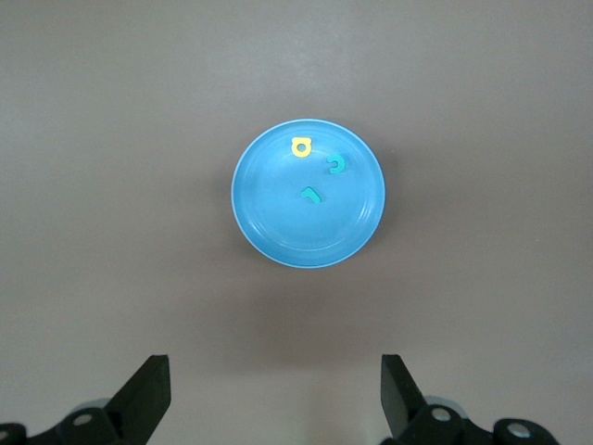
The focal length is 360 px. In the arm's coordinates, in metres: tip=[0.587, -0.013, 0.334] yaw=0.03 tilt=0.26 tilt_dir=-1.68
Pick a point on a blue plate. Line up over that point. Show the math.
Blue plate: pixel (308, 195)
Going straight down, the gripper lands at: (299, 188)
Offset right in the picture ≈ 0.011 m
Offset up in the picture ≈ -0.007 m
Picture right, in the arm's axes = (cos(yaw), sin(yaw)) = (cos(0.03), sin(0.03)) = (1.000, 0.030)
Picture up, in the arm's axes = (-sin(yaw), cos(yaw)) = (-0.030, 1.000)
Move = offset right × picture right + offset up × picture up = 0.011 × (1.000, 0.030) + (-0.007) × (-0.030, 1.000) = (0.011, -0.007) m
Goal = tip + move = (0.587, -0.013) + (0.011, -0.007) = (0.598, -0.020) m
Length of the move = √(0.011² + (-0.007)²) = 0.013 m
Already lined up (within 0.02 m)? 0.013 < 0.02, so yes
